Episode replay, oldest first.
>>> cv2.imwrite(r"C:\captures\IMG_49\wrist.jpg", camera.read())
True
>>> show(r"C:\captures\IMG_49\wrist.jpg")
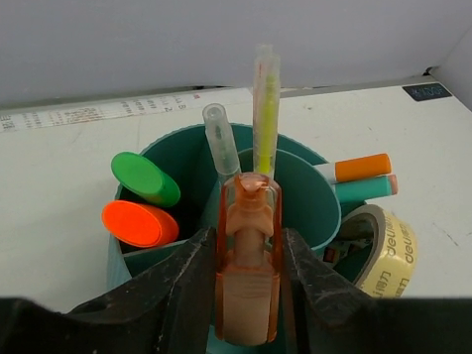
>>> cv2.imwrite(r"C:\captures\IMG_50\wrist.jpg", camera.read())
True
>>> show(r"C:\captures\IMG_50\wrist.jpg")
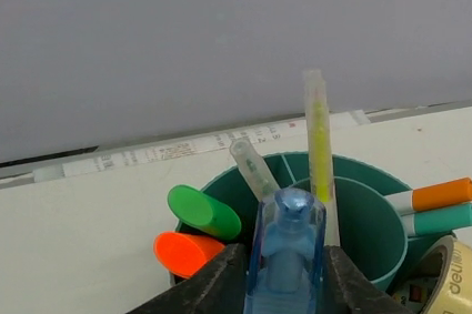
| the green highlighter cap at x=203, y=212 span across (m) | 0.015 |
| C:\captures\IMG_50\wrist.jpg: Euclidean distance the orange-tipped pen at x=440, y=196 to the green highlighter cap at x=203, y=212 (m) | 0.116 |
